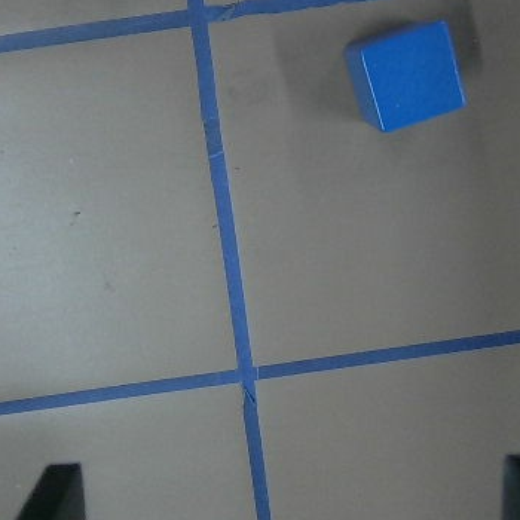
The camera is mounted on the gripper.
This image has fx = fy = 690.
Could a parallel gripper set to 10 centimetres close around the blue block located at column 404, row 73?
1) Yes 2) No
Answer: 1)
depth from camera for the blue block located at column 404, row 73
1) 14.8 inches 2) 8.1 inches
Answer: 1)
